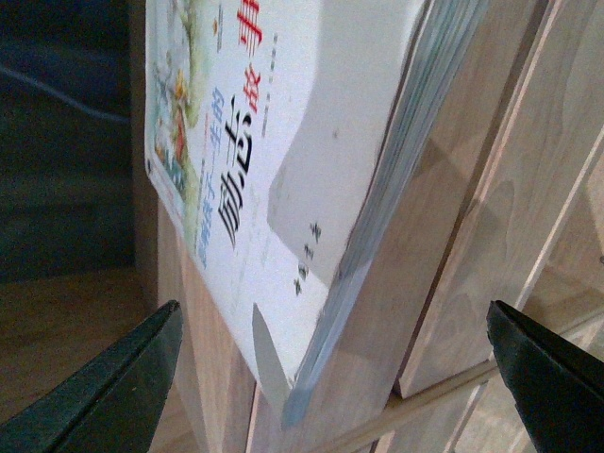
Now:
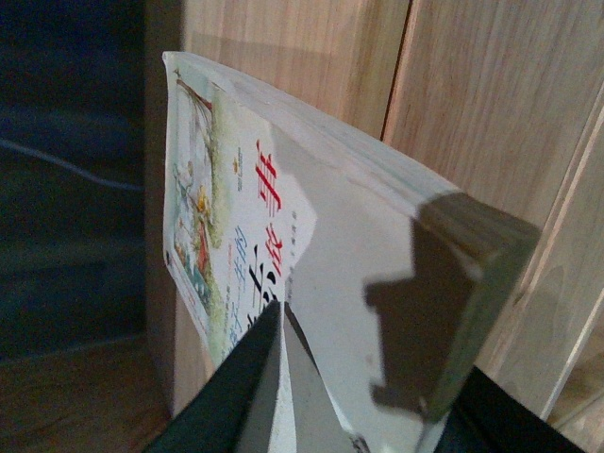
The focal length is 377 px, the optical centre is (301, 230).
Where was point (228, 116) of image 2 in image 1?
out of view
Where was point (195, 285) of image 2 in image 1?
[173, 177]
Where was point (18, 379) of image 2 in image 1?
[17, 295]
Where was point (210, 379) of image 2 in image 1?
on the gripper
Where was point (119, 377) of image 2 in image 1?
[110, 297]
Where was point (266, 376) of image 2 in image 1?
on the gripper
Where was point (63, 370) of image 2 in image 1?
[58, 289]
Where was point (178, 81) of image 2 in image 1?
out of view
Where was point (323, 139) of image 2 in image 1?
out of view
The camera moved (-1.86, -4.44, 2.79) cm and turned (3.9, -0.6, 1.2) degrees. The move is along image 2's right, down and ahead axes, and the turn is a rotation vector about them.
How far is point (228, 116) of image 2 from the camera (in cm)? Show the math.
In image 1: out of view, so can't triangulate
Estimated depth ≈ 13.5 cm
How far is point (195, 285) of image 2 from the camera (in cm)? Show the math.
In image 1: (173, 177)
Lens distortion: small
With the camera's turn undone = (173, 177) rotated by (-3.9, 0.6, -1.2) degrees = (177, 206)
Disparity in y = 206 - 285 = -79 px
Pixels from centre = 206 - 230 = -24 px
Depth = (focal length * move down - pixels from centre * move ahead) / disparity = (377 * (-4.44) - (-24) * 2.79) / (-79) = (-1673.88 - (-66.96)) / (-79) = -1606.92 / (-79) = 20.3 cm
